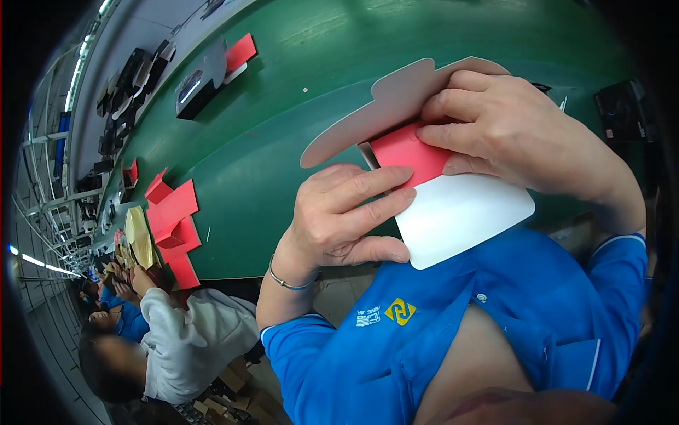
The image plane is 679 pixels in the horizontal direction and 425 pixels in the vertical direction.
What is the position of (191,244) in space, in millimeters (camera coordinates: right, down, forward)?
(-416, 57, 488)

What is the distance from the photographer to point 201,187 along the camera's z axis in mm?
442

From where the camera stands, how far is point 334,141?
0.556 feet

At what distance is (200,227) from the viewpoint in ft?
1.54

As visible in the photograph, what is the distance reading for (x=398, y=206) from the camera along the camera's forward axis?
16.0 centimetres

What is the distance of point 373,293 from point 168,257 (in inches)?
27.32

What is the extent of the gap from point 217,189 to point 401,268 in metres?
0.42

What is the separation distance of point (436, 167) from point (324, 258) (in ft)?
0.38

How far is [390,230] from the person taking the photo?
16.6 centimetres

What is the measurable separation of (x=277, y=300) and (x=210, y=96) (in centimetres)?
49.5

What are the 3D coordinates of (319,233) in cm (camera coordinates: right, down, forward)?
(-1.6, 0.7, 15.4)

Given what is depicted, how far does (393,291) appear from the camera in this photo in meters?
0.22

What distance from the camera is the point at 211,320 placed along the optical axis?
549 mm

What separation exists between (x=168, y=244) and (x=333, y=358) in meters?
0.66

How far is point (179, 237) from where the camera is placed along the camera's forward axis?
1.627 feet

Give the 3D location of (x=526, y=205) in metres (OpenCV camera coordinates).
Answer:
(0.131, -0.013, 0.112)

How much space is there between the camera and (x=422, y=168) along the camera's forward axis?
16.4 cm
